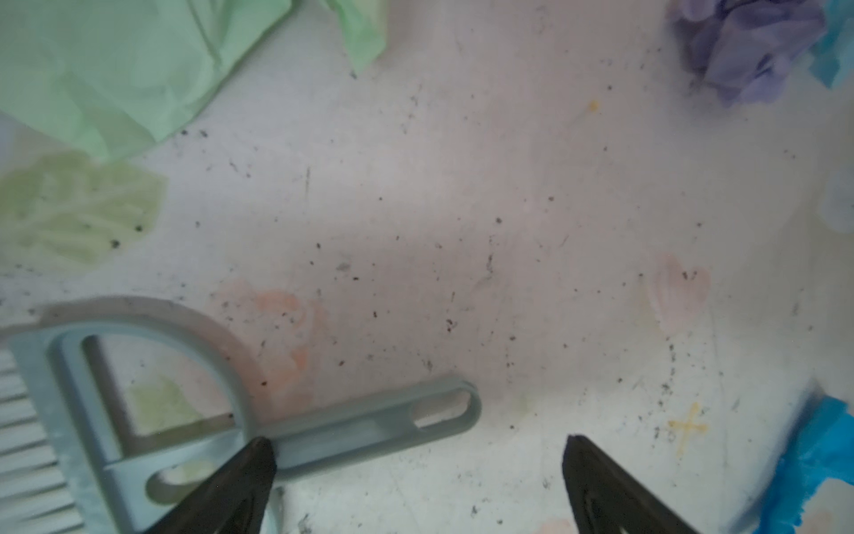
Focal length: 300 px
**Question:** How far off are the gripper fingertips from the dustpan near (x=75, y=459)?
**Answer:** 4.1 inches

